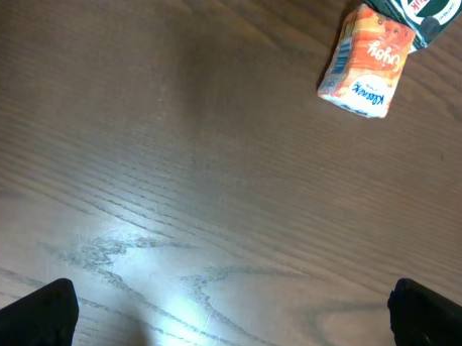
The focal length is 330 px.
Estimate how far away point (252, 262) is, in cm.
29.4
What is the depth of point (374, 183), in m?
0.30
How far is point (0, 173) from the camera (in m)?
0.25
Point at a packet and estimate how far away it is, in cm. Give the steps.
Pixel: (359, 85)
Opposite edges: (336, 49), (399, 73)
Apparent size = √((399 - 336)² + (73 - 49)²) = 67 px
Physical size ≈ 5.2 cm
Distance = focal length · physical size / apparent size = 330 · 5.2 / 67 = 25.6 cm
